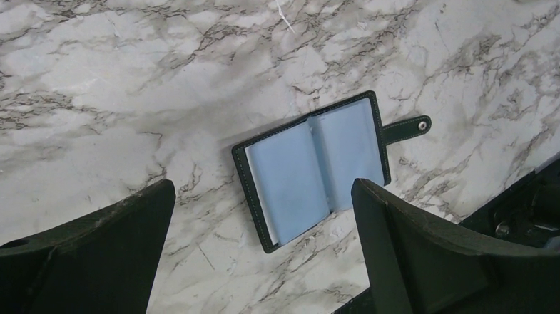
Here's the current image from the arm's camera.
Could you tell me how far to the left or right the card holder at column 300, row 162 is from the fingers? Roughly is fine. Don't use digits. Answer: three centimetres to the right
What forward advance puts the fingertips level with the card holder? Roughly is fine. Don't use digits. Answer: eight centimetres
